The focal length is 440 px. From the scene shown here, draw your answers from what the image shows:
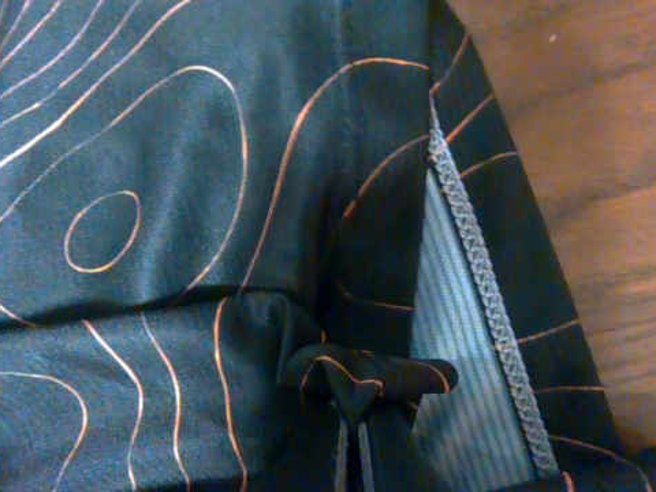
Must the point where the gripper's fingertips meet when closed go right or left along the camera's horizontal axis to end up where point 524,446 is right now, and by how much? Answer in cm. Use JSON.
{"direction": "right", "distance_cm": 3.7}

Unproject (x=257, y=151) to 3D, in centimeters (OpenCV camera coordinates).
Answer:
(-1.6, -2.2, 10.4)

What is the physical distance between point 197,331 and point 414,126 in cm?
6.9

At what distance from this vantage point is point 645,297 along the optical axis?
0.094 metres

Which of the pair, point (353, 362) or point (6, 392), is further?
point (6, 392)

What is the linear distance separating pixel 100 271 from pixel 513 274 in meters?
0.099

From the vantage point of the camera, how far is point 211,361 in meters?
0.104

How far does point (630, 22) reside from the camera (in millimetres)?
96

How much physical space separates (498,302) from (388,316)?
24 mm

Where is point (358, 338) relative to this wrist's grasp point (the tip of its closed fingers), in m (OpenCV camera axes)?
(0.003, -0.014, 0.005)

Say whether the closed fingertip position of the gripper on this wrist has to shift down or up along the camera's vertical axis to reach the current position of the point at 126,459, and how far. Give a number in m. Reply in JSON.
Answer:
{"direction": "down", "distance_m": 0.018}

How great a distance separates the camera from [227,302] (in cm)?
10.5

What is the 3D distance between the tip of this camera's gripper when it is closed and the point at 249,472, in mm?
30

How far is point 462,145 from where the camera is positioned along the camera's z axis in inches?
3.81

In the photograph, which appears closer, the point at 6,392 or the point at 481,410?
the point at 481,410

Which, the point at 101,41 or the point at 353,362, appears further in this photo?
the point at 101,41

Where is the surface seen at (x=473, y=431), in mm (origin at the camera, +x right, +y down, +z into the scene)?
(32, 40, 95)

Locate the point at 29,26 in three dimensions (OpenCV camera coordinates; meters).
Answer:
(-0.078, -0.058, 0.119)

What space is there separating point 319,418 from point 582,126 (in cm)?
8.5

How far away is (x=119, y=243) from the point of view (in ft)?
0.368

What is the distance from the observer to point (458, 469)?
0.095 meters

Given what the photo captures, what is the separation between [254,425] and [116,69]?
9.5 centimetres

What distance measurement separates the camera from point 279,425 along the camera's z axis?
3.99 inches

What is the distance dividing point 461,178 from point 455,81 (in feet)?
0.072

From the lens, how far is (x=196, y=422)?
0.105m
